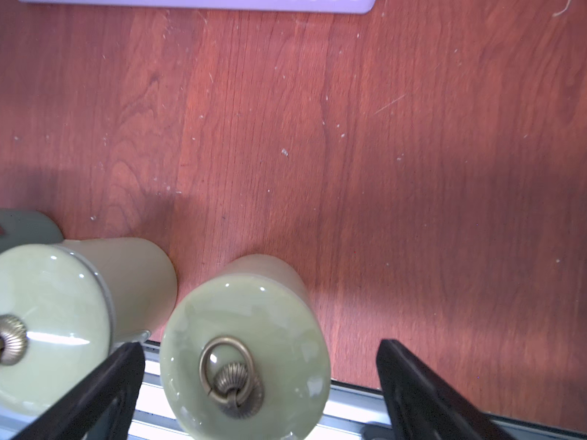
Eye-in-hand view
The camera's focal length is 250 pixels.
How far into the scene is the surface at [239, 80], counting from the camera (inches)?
7.7 inches, roughly.
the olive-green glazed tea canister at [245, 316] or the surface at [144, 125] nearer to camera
That would be the olive-green glazed tea canister at [245, 316].
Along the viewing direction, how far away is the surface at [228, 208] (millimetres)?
Somewhere near 194 millimetres.
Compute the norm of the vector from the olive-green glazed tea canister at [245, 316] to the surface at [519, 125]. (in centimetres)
Looks like 23.1 centimetres.
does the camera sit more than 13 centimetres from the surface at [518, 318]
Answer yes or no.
Yes
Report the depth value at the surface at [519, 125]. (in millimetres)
Depth: 200 millimetres.
